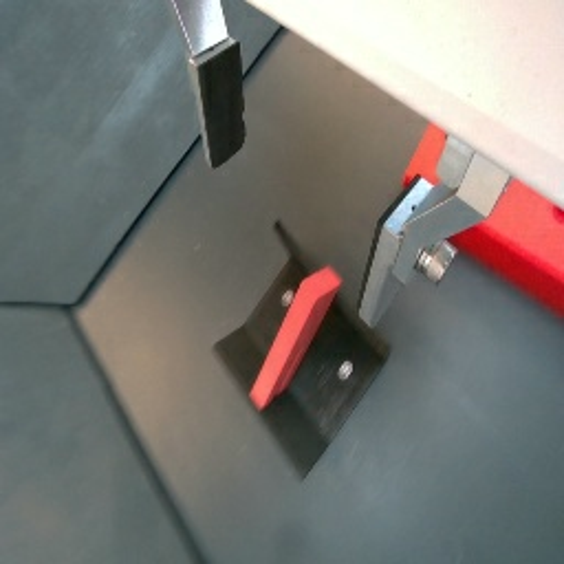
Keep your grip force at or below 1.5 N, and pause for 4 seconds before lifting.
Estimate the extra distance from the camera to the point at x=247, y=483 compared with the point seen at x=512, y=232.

Approx. 0.065 metres

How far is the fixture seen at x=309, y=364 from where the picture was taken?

Approx. 0.325 metres

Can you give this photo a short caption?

Gripper above a block in a fixture

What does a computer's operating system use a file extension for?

To indicate the file's type

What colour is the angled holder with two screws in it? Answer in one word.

Black

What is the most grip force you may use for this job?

The most grip force you may use is 1.5 N.

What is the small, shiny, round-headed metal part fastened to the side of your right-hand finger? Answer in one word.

Screw

